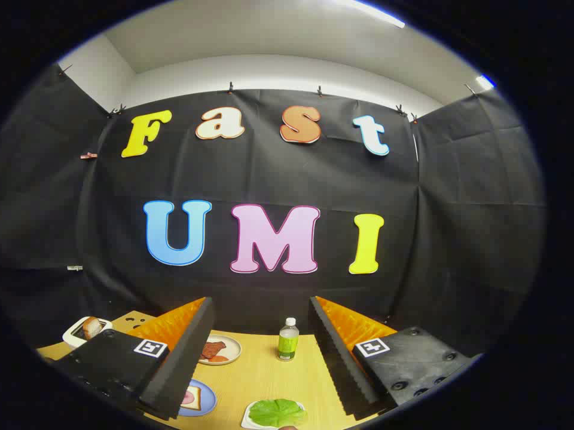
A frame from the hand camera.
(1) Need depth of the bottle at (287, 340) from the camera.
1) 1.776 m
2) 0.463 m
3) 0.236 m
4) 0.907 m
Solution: 2) 0.463 m
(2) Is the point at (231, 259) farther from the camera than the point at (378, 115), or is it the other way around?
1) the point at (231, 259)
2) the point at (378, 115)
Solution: 2) the point at (378, 115)
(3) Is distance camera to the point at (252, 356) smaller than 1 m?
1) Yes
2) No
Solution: 1) Yes
